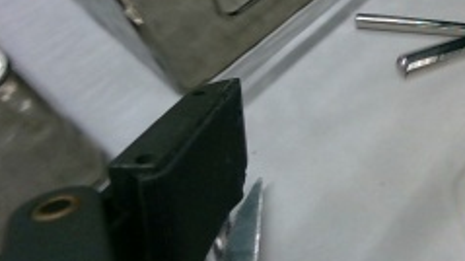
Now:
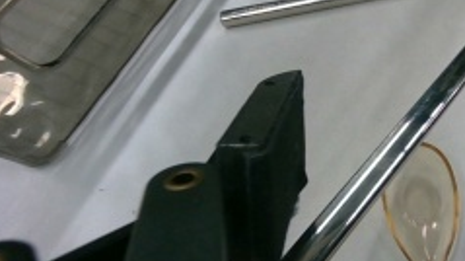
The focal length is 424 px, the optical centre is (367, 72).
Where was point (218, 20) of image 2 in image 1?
[352, 19]
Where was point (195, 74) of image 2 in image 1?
[324, 57]
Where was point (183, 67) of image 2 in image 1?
[316, 49]
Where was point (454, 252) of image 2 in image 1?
out of view
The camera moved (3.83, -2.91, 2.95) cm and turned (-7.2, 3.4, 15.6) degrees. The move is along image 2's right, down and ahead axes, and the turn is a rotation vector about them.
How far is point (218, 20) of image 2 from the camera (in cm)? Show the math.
Same point in image 1: (352, 19)
Lens distortion: small
Corrected for the turn = (352, 19) rotated by (7.2, -3.4, -15.6) degrees = (305, -26)
Shift in x = 305 - 218 = 87 px
Pixels from centre = 305 - 367 = -62 px
Depth = (focal length * move right - pixels from centre * move ahead) / shift = (424 * 3.83 - (-62) * 2.95) / 87 = (1623.92 - (-182.9)) / 87 = 1806.82 / 87 = 20.8 cm
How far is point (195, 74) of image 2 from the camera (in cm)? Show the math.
Same point in image 1: (324, 57)
Lens distortion: small
Corrected for the turn = (324, 57) rotated by (7.2, -3.4, -15.6) degrees = (288, 19)
Shift in x = 288 - 195 = 93 px
Pixels from centre = 288 - 367 = -79 px
Depth = (focal length * move right - pixels from centre * move ahead) / shift = (424 * 3.83 - (-79) * 2.95) / 93 = (1623.92 - (-233.05)) / 93 = 1856.97 / 93 = 20.0 cm
